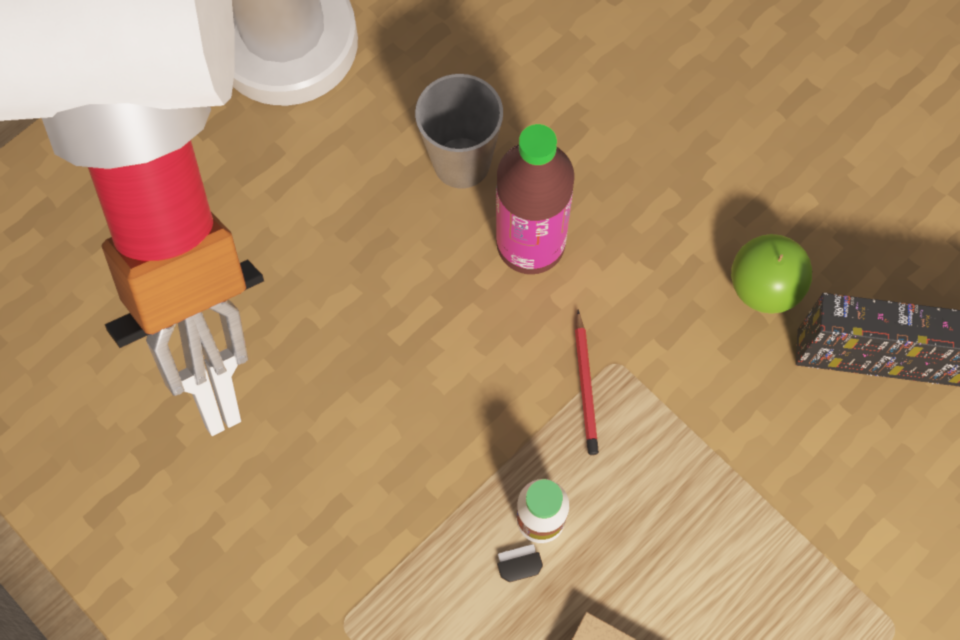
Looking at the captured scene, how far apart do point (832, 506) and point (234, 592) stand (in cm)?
52.8

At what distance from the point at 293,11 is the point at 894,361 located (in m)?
0.625

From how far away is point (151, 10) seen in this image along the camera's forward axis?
0.577 m

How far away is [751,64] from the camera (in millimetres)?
1284

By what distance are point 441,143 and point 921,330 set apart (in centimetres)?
47.5

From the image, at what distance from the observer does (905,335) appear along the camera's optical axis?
1.085m

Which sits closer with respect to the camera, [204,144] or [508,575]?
[508,575]

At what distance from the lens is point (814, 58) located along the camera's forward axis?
1285mm

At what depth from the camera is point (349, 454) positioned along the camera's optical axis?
1.156 meters

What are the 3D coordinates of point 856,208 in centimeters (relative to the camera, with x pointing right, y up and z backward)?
(35.9, 10.6, -123.1)

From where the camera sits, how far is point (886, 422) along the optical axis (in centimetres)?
116.1

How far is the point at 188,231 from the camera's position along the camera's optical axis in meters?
0.693

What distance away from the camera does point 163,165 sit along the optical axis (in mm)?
663

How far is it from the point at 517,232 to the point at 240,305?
275 mm

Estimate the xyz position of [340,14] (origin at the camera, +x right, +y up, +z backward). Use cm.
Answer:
(-13.7, 30.0, -126.7)

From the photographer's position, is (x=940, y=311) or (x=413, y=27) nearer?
(x=940, y=311)

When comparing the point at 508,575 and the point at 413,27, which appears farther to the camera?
the point at 413,27
